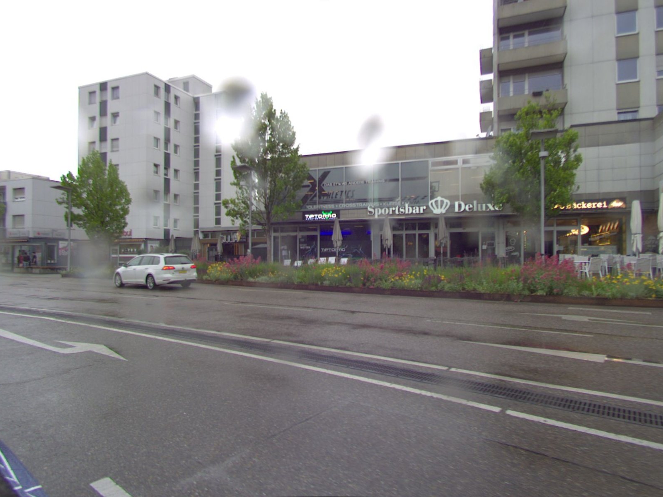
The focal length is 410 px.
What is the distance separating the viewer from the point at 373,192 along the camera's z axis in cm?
2729

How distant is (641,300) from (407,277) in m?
6.18

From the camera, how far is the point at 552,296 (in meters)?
10.9

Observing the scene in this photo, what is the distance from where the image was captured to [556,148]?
19.6m

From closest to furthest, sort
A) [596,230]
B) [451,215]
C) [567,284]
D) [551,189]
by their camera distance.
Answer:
[567,284] < [551,189] < [451,215] < [596,230]

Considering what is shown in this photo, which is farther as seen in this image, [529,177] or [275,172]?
[275,172]

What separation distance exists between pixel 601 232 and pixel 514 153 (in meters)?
12.2

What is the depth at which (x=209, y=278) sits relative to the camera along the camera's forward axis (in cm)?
1921

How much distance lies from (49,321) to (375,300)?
8.25 m

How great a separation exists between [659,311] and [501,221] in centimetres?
1580

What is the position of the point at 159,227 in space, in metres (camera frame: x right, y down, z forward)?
(-18.62, -2.26, 44.54)

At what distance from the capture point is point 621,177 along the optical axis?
21.5 metres

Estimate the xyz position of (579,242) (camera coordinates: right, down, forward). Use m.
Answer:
(16.85, -0.36, 28.33)

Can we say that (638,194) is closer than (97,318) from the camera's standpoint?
No

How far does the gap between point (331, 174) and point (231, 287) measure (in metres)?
13.4

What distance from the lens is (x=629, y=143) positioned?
70.4 feet

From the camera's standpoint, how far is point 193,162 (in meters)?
49.7

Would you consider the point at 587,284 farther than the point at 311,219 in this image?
No

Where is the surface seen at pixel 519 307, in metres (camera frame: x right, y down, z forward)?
(4.72, 1.43, 10.43)

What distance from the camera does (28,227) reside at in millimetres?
41842

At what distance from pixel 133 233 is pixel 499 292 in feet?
134

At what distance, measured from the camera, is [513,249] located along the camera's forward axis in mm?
24383

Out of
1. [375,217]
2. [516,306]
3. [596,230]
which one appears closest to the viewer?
[516,306]
